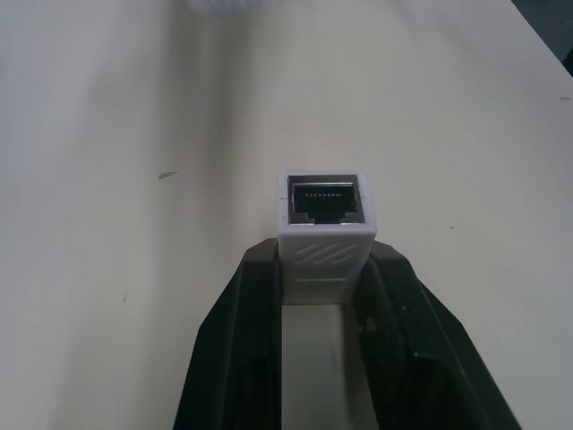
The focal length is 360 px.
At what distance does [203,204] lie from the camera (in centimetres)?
11.8

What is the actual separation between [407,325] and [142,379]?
0.07 metres

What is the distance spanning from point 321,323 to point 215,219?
0.05 meters

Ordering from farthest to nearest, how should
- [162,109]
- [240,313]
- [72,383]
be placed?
[162,109] > [72,383] > [240,313]

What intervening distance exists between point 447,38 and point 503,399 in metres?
0.18

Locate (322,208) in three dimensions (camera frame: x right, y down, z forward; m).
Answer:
(0.008, -0.002, 0.080)

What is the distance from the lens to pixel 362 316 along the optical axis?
0.08m

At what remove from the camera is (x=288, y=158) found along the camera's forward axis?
130 millimetres

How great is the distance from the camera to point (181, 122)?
14.3 centimetres

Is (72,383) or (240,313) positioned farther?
(72,383)

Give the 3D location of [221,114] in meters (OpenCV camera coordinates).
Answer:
(-0.027, -0.042, 0.145)

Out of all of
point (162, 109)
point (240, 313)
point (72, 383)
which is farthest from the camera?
point (162, 109)

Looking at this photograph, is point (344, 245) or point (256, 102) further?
point (256, 102)

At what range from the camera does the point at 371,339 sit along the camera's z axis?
2.99 inches

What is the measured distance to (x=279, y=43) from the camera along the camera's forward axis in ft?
0.57

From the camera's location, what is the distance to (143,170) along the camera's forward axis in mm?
128

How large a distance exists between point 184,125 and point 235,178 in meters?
0.04

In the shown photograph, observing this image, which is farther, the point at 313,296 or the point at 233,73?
the point at 233,73

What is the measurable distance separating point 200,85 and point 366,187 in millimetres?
109

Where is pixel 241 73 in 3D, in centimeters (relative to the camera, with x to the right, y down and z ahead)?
(-2.1, -6.5, 16.1)

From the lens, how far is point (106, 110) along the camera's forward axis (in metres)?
0.15

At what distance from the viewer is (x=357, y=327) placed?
0.290 feet
